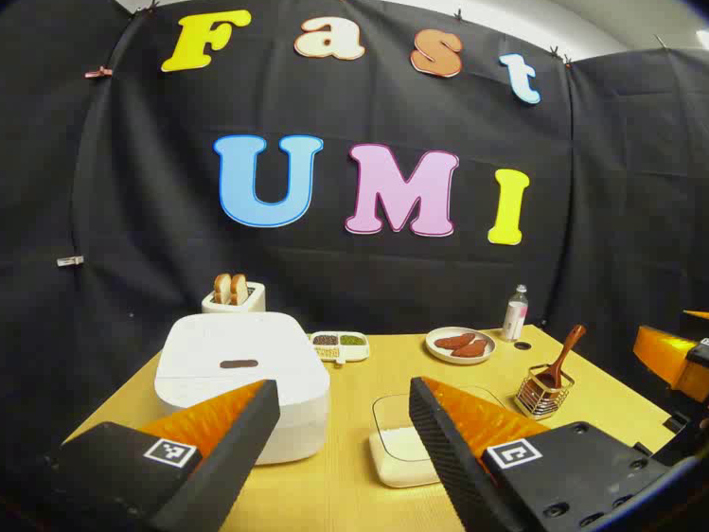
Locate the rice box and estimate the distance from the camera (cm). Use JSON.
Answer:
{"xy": [401, 452], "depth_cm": 40.9}

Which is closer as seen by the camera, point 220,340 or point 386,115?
point 220,340

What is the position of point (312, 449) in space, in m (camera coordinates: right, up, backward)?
(-0.057, -0.311, -0.370)

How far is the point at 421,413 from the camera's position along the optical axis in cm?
12.5

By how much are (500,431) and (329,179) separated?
2.978ft

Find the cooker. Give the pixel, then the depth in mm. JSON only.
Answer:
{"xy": [239, 371], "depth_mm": 371}

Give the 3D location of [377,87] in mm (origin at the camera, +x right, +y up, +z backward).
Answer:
(83, 668, -840)

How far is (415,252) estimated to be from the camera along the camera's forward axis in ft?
3.174

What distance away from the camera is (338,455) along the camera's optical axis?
16.37 inches

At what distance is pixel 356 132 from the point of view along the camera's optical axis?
2.876 ft

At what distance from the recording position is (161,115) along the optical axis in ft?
2.460

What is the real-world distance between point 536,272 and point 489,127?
644 millimetres

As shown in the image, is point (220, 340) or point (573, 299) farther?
point (573, 299)

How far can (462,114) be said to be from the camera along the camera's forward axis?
88.5 centimetres

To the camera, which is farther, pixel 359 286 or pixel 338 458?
pixel 359 286

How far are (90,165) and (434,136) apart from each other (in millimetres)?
1198

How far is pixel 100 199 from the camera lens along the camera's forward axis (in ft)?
2.398

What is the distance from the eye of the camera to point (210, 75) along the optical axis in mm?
748

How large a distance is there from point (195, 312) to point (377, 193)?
0.754 meters
